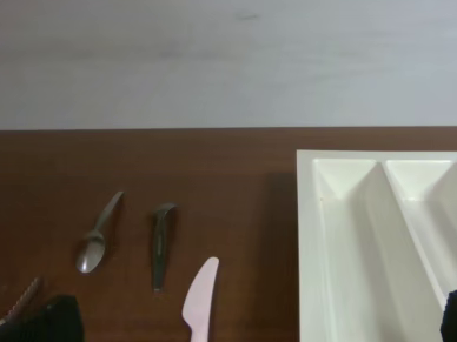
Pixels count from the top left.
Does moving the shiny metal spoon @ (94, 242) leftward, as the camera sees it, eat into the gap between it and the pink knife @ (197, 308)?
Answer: no
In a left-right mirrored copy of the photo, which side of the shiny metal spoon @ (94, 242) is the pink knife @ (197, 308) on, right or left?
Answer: left
